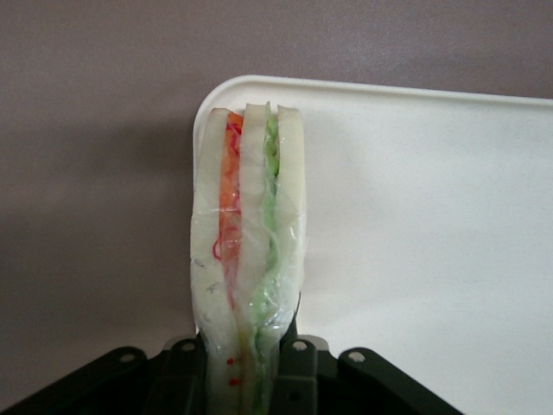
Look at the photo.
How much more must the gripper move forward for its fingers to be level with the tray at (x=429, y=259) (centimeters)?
7.1
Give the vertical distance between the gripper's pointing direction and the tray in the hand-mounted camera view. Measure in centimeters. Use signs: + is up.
0.7
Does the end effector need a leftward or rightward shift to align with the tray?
right
